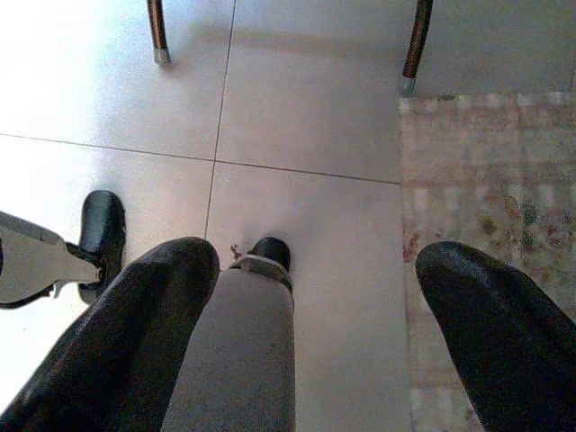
Q: How far back from the lens is the patterned rug located at 486,172 in centimetres?
A: Maybe 61.6 cm.
Q: Tell me the distance between the camera and the bench legs located at 159,31. Measure in centimetres.
A: Maybe 57.9 cm.
Q: how far is it the patterned rug located at 486,172 to the bench legs located at 159,31
Measure in centimetres.
A: I'd say 58.4 cm.
